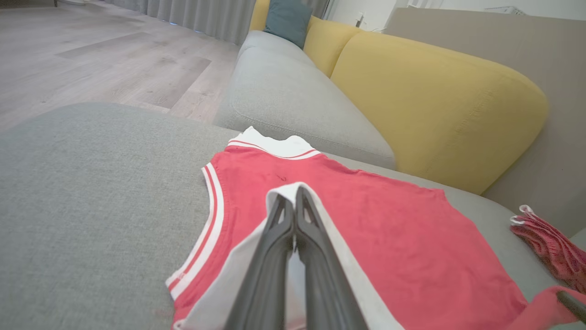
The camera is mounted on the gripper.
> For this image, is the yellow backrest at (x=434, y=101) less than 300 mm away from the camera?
No
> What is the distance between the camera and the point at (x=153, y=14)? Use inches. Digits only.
112.3
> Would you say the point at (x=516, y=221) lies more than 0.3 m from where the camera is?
Yes
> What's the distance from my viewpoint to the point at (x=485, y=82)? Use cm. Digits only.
56.2
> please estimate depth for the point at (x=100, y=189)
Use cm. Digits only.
21.0
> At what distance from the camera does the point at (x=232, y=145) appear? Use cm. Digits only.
32.1
